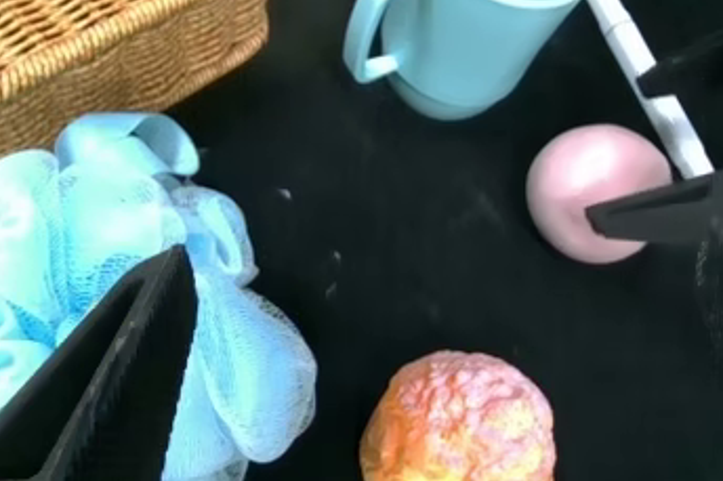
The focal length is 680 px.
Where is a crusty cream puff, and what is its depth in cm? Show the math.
Position in the image: (459, 446)
Edges: (364, 433), (554, 467)
Span in pixels = sqrt((554 - 364)^2 + (467 - 433)^2) = 193 px
True span: about 7.3 cm
Depth = focal length * true span / span in pixels = 680 * 7.3 / 193 = 25.7 cm
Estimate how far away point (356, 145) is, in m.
0.328
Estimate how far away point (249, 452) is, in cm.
19.4
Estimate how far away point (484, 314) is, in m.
0.313
